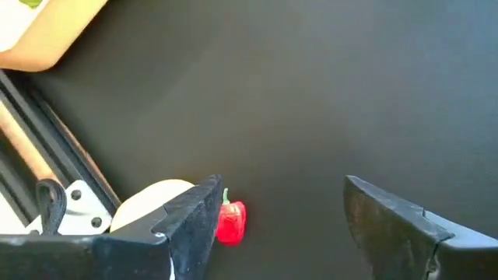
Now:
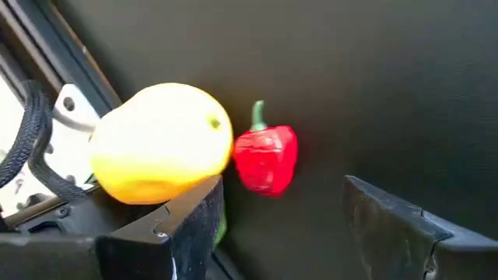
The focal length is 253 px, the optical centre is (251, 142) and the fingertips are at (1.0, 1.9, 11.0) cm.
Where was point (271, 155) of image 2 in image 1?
[234, 217]
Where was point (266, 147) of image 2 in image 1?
[231, 213]
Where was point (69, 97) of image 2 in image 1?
[77, 190]
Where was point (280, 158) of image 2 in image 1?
[239, 219]
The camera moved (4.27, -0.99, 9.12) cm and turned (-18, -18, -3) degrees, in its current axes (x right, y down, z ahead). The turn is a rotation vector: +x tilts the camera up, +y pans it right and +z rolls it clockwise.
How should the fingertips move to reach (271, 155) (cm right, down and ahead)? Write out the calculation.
Same point in image 1: (234, 217)
Lens distortion: small
Without the rotation = (234, 217) rotated by (18, 18, 3) degrees = (313, 137)
Disparity in x = 313 - 271 = 42 px
Pixels from centre = 313 - 251 = 62 px
Depth = (focal length × move right - pixels from centre × move ahead) / disparity = (253 × 4.27 - 62 × 9.12) / 42 = (1080.31 - 565.44) / 42 = 514.87 / 42 = 12.3 cm
Right of the camera = (x - centre x) × depth / focal length = (271 - 251) × 12.3 / 253 = 1.0 cm
Down from the camera = (y - centre y) × depth / focal length = (155 - 142) × 12.3 / 253 = 0.6 cm
Offset = (right, down, depth) - fingertips = (1.0, 0.6, 12.3) - (1.0, 1.9, 11.0) = (0.0, -1.3, 1.3) cm
Between the fingers? no
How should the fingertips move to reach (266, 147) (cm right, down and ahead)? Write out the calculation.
Same point in image 1: (231, 213)
Lens distortion: small
Without the rotation = (231, 213) rotated by (18, 18, 3) degrees = (310, 133)
Disparity in x = 310 - 266 = 44 px
Pixels from centre = 310 - 251 = 59 px
Depth = (focal length × move right - pixels from centre × move ahead) / disparity = (253 × 4.27 - 59 × 9.12) / 44 = (1080.31 - 538.08) / 44 = 542.23 / 44 = 12.3 cm
Right of the camera = (x - centre x) × depth / focal length = (266 - 251) × 12.3 / 253 = 0.7 cm
Down from the camera = (y - centre y) × depth / focal length = (147 - 142) × 12.3 / 253 = 0.2 cm
Offset = (right, down, depth) - fingertips = (0.7, 0.2, 12.3) - (1.0, 1.9, 11.0) = (-0.3, -1.7, 1.3) cm
Between the fingers? no
